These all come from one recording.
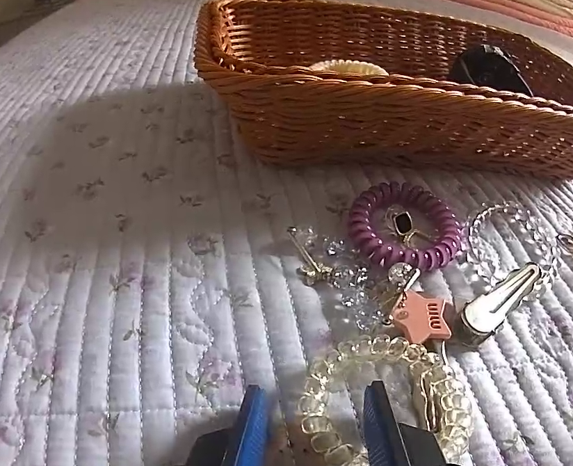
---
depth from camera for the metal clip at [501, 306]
Its depth is about 150 mm.
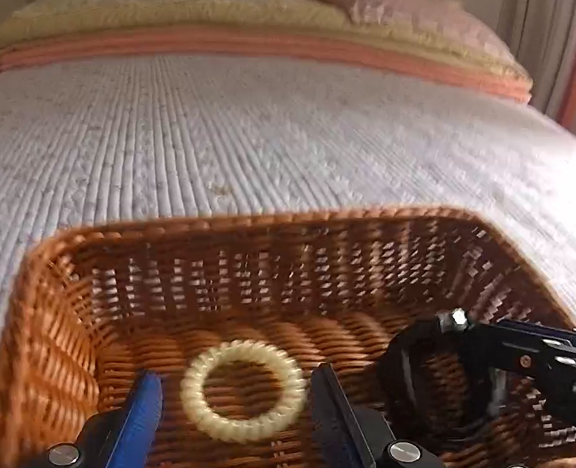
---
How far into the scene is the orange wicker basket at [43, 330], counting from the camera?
The camera is 142 mm from the orange wicker basket at [43, 330].
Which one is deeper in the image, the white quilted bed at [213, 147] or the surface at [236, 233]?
The white quilted bed at [213, 147] is the farther one.
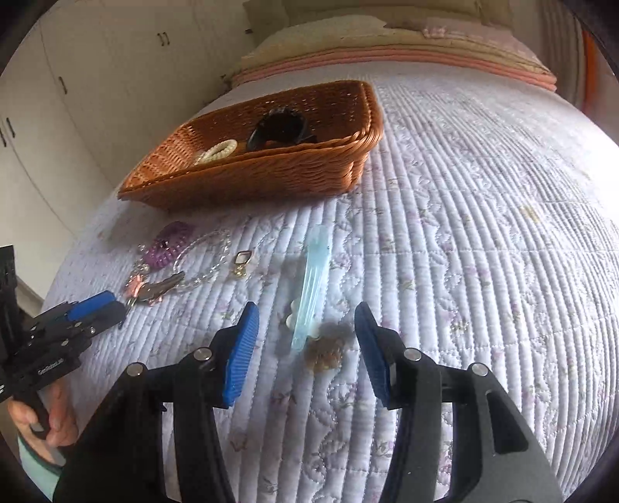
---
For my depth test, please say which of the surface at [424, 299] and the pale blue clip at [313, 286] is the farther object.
The pale blue clip at [313, 286], by depth.
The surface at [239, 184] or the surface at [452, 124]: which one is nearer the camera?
The surface at [239, 184] sits closer.
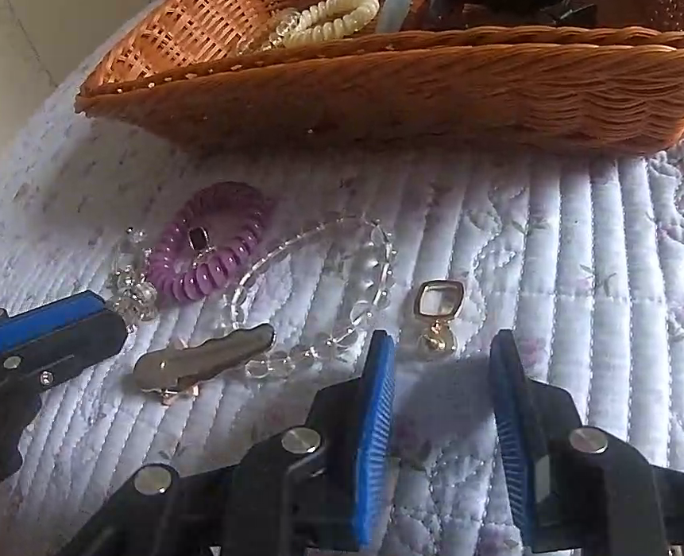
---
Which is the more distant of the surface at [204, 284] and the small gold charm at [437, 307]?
Farther: the surface at [204, 284]
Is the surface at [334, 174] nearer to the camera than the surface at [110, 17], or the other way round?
It looks like the surface at [334, 174] is nearer.
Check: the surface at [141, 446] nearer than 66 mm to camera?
no
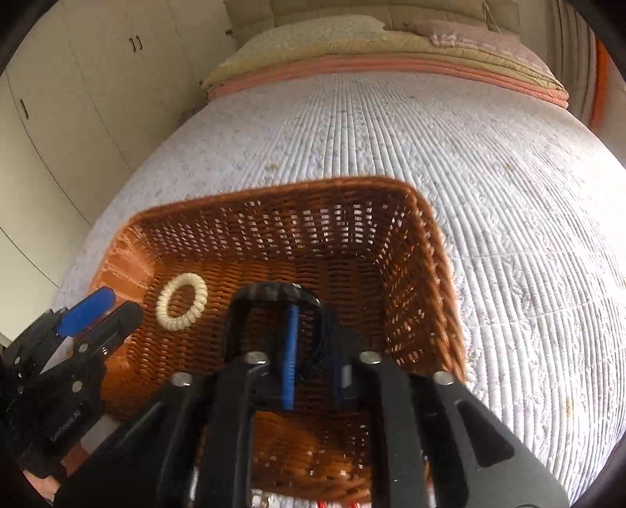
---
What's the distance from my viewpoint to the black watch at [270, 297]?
Estimated at 123 mm.
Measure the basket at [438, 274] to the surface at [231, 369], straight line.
Best guess: 103 mm.
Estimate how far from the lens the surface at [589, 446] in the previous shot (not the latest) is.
Estimated at 72 mm.
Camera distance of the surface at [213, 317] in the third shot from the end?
About 150 mm.
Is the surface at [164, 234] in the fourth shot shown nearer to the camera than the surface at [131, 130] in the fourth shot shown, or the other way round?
The surface at [164, 234] in the fourth shot shown, I think.
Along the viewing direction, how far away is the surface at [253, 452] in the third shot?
Estimated at 90 mm.
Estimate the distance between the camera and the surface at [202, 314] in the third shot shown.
154 mm, roughly.
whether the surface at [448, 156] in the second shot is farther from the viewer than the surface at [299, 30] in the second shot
no
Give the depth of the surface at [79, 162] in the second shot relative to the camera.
I'd estimate 373 mm.
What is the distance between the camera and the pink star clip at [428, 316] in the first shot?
About 143 mm from the camera.
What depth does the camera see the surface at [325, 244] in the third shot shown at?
It's 169 mm away.
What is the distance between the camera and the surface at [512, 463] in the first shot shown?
Approximately 108 mm.
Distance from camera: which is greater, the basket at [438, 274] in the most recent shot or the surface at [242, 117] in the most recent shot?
Probably the surface at [242, 117] in the most recent shot.
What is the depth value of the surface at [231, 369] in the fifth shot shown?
Its depth is about 74 mm.
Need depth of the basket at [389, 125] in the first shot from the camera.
Depth: 198 mm.
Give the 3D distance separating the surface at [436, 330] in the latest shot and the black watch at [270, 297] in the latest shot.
About 84 mm apart.
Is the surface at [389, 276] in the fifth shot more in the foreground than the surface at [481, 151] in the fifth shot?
yes
